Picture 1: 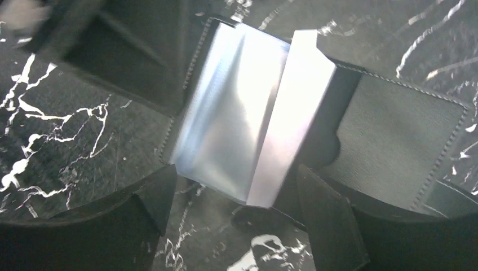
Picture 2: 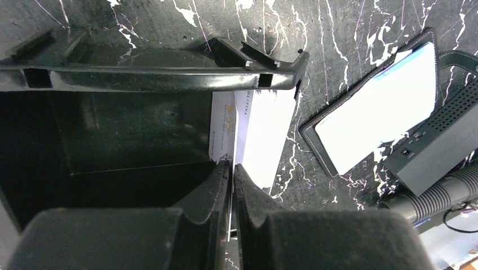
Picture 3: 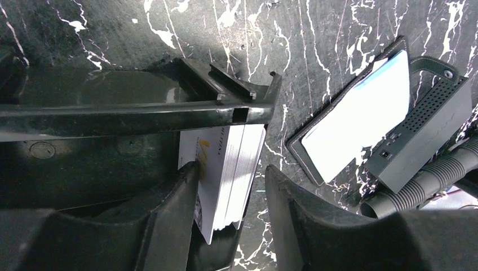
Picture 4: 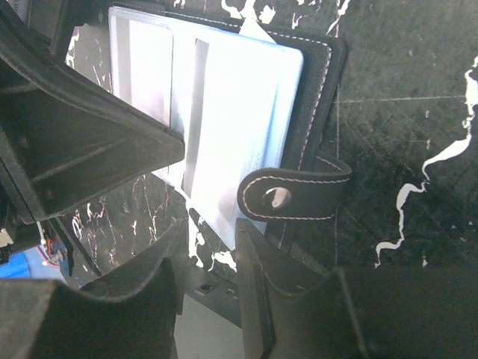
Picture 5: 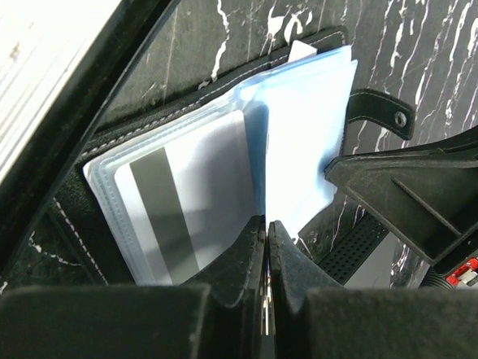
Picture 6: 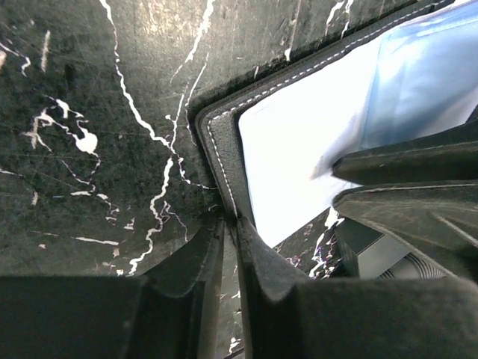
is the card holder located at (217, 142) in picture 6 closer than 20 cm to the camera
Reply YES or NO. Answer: YES
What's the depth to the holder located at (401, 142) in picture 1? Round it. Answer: Around 15 cm.
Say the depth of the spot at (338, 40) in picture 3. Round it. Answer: Around 21 cm.
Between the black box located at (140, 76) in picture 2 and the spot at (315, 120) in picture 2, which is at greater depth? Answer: The spot at (315, 120) in picture 2 is the more distant one.
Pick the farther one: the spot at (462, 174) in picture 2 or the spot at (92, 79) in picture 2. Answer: Looks like the spot at (462, 174) in picture 2.
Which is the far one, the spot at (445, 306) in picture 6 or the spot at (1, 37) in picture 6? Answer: The spot at (1, 37) in picture 6, by depth.
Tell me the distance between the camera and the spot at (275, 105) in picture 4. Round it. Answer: I'd say 12 cm.
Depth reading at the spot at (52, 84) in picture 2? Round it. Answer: 9 cm or so.
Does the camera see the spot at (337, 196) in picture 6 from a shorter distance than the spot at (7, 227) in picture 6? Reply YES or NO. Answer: NO
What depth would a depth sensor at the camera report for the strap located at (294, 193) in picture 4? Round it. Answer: 12 cm, roughly.
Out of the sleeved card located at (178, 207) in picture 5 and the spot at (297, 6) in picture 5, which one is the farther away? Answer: I'd go with the spot at (297, 6) in picture 5.
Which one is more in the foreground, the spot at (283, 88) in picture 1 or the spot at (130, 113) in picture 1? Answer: It looks like the spot at (283, 88) in picture 1 is nearer.
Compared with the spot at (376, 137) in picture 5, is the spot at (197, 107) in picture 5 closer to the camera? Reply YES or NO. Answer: YES
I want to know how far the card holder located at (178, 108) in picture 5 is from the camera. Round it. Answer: Roughly 13 cm.
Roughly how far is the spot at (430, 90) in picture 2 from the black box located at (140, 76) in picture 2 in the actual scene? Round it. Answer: Around 30 cm.
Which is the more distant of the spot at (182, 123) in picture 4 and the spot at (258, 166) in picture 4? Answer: The more distant is the spot at (182, 123) in picture 4.
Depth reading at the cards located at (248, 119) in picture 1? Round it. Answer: 15 cm from the camera.
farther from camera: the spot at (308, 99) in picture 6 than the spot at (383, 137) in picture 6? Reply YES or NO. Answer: NO
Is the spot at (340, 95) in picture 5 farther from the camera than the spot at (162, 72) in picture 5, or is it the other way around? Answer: The spot at (340, 95) in picture 5 lies farther out.
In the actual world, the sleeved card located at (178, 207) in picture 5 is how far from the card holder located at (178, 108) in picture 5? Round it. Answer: They're about 4 cm apart.
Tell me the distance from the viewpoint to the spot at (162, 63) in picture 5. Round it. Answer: The depth is 12 cm.
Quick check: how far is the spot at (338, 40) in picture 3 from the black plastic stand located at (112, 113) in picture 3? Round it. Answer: I'd say 20 cm.
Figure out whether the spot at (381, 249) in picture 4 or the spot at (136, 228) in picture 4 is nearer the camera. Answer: That's the spot at (381, 249) in picture 4.
